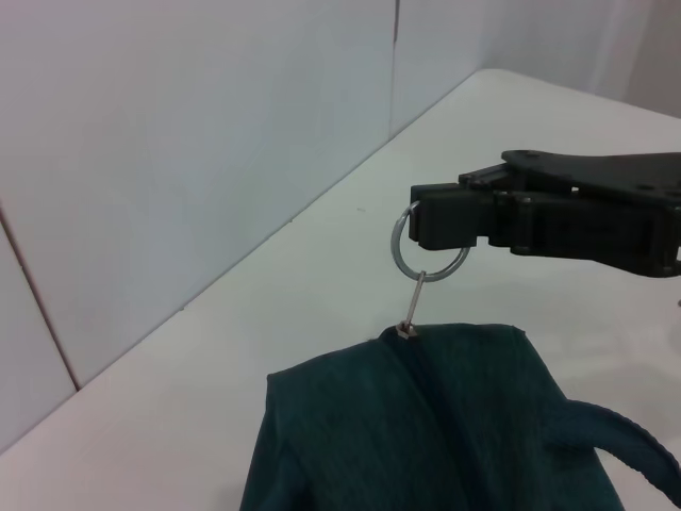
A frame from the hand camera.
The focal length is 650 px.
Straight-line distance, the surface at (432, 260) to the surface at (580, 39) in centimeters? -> 64.1 cm.
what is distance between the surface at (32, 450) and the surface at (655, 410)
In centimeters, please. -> 40.1 cm.
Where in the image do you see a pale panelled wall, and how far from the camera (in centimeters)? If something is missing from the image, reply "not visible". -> (214, 128), 42.9 cm
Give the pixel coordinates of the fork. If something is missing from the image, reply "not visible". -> not visible
